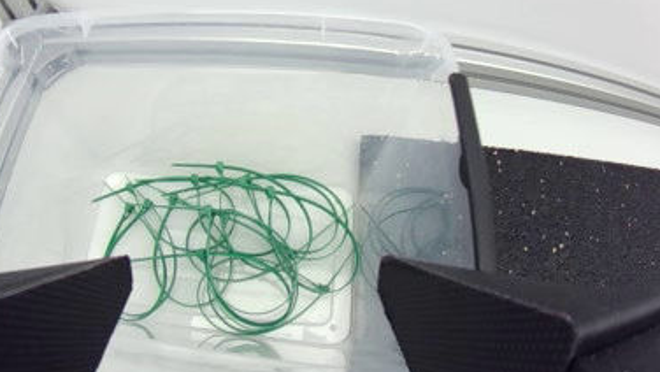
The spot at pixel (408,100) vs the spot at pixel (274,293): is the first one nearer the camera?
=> Yes
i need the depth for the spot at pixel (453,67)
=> ~19.4cm
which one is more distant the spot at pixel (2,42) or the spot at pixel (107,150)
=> The spot at pixel (107,150)
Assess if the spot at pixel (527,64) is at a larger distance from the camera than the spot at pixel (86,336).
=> Yes
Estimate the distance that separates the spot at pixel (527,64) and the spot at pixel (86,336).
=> ~47.4cm
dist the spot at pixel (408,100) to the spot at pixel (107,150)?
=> ~26.6cm
